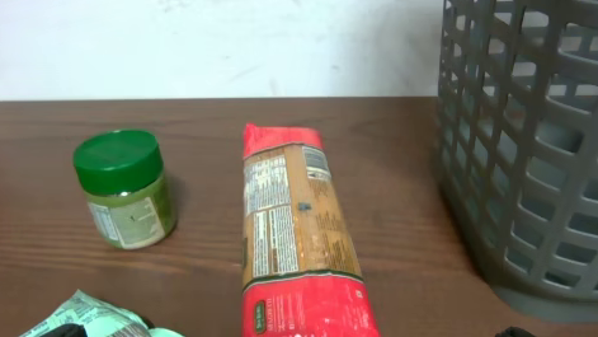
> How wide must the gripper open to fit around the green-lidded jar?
Roughly 6.1 cm
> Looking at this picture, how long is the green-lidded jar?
Roughly 9.8 cm
